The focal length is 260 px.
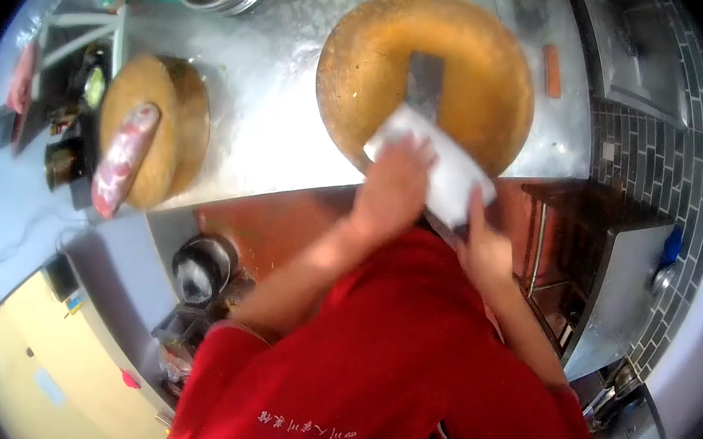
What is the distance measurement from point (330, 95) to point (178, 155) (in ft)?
1.124

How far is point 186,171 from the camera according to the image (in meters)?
0.514

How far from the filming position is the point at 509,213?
136.7 centimetres

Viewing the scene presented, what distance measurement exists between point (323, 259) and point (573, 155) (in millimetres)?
559

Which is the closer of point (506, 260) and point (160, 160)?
point (506, 260)

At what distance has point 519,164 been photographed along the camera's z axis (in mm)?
443

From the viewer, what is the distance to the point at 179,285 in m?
1.342

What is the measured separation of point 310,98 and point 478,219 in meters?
0.381

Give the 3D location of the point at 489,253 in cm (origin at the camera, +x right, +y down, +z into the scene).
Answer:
(21.2, 5.0, 36.0)

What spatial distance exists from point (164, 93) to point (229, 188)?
11.08 inches

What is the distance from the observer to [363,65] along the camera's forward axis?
14.30 inches

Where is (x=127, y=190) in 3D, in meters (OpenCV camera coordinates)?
(-0.573, -0.085, 0.485)

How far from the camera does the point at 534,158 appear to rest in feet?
1.406

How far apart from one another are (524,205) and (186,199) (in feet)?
5.282

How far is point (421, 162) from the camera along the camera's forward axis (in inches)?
14.45

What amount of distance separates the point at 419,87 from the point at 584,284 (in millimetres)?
1629

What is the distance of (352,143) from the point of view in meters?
0.411

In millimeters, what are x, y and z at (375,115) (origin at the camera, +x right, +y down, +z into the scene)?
(37, -165, 391)

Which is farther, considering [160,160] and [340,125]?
[160,160]

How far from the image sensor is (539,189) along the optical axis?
1159mm
